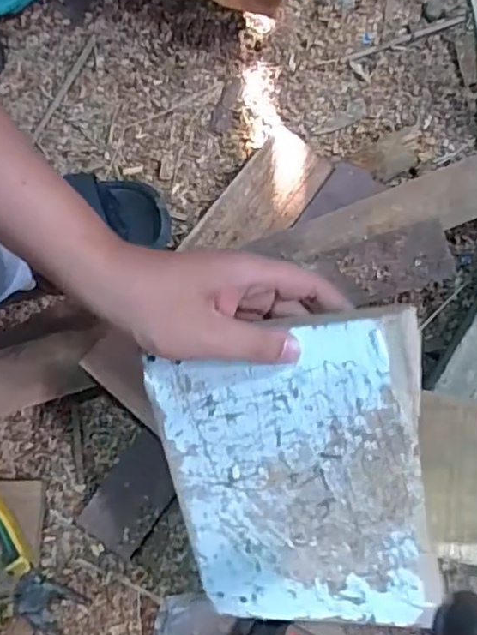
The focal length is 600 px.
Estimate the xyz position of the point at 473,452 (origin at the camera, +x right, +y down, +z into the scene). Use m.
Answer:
(0.180, 0.103, 0.462)

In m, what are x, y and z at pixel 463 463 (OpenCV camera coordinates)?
(0.173, 0.110, 0.462)

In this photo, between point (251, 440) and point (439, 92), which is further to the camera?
point (439, 92)

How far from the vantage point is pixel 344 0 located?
0.731 m

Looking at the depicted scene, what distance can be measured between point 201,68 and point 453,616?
25.48 inches

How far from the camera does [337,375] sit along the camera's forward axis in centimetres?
37.2

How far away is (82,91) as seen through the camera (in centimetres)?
72.2

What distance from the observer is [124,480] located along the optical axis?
22.83 inches

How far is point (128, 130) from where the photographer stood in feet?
2.292

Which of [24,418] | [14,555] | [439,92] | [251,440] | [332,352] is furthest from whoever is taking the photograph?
[439,92]

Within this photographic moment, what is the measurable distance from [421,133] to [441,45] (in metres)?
0.133

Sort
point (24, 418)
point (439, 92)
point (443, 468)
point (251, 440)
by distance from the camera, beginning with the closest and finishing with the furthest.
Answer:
point (251, 440)
point (443, 468)
point (24, 418)
point (439, 92)

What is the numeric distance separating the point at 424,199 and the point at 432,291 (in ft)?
0.333

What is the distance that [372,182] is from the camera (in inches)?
24.40

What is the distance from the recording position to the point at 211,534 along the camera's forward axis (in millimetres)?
448

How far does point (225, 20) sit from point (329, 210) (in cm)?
31.6

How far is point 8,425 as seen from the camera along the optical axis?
61.2 cm

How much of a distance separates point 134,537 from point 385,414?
302mm

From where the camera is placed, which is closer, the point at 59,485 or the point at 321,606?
the point at 321,606

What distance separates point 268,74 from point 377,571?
1.841ft

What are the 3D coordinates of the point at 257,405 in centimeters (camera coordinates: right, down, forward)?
(1.3, 5.7, 39.8)

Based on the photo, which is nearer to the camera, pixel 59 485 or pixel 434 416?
pixel 434 416

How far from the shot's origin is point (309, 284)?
0.364 meters
